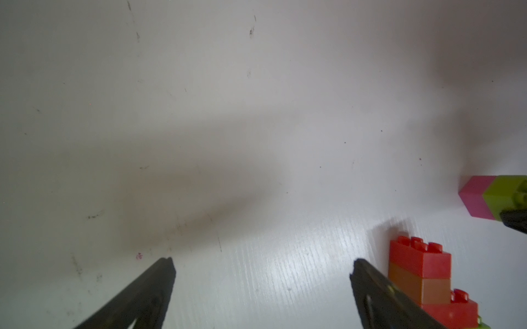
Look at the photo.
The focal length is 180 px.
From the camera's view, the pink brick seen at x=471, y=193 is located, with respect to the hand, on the right.
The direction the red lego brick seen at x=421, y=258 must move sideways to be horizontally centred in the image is left.
